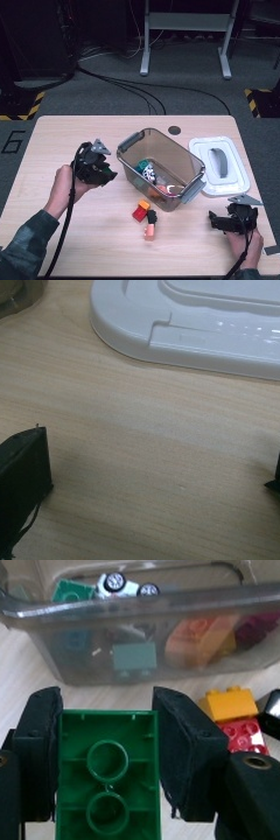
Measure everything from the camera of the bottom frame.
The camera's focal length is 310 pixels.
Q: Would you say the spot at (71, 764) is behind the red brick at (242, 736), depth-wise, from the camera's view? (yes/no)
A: no
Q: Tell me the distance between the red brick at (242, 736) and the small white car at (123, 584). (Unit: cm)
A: 14.2 cm
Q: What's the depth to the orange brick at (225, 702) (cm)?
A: 23.2 cm
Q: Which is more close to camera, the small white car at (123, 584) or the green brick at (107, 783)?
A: the green brick
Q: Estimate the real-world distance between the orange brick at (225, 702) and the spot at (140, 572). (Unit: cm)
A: 15.4 cm
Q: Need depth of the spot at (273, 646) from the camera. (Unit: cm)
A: 22.2 cm
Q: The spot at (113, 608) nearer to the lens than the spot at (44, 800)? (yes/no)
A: no
